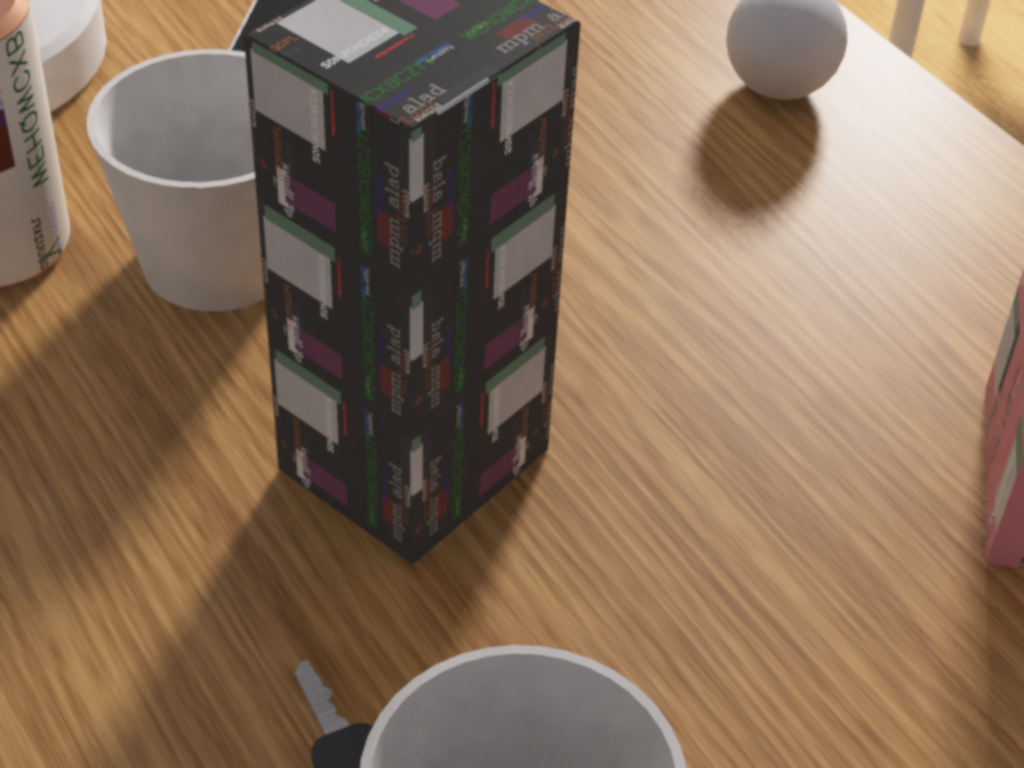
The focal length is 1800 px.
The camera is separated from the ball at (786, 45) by 820mm.
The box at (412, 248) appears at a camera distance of 543mm.
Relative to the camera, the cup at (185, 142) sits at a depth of 758mm.
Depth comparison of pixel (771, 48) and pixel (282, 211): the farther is pixel (771, 48).
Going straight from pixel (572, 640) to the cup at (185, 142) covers 280mm.
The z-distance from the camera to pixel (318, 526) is 661mm.
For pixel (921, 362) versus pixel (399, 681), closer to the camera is pixel (399, 681).
